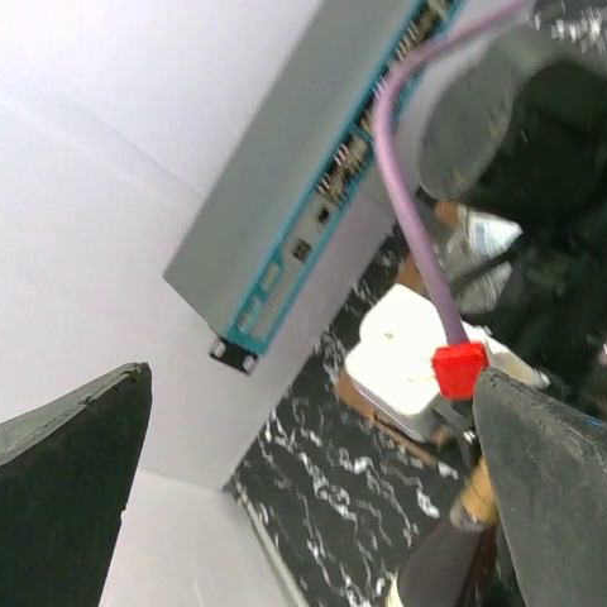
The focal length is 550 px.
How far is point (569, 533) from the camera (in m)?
0.093
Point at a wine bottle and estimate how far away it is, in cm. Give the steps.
Position in the image: (449, 563)
Endpoints: (430, 529), (492, 577)
Size in pixels = sqrt((492 - 430)^2 + (577 - 529)^2) = 78 px
True size: about 5.3 cm
Distance from the camera = focal length * true size / size in pixels = 550 * 5.3 / 78 = 37.4 cm
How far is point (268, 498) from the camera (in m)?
0.831
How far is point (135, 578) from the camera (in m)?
0.629
